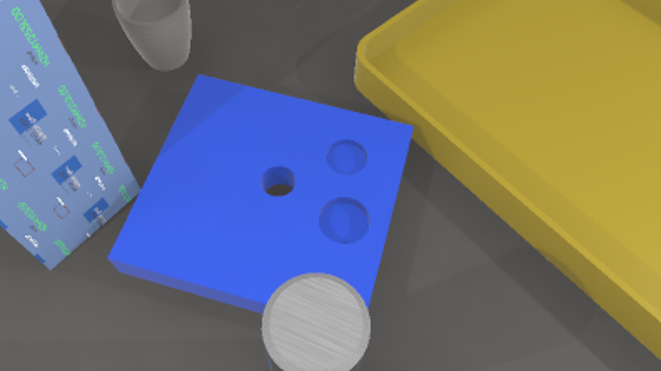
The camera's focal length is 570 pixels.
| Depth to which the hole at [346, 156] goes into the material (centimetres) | 0.6 |
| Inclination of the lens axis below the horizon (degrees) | 61 |
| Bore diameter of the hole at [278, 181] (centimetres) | 2.6 |
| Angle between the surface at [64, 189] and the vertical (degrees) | 0 |
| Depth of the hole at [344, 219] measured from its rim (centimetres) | 1.0 |
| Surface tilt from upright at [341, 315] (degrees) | 90 |
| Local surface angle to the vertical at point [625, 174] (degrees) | 90 |
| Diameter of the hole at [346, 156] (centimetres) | 3.2 |
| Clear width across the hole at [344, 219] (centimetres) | 3.8 |
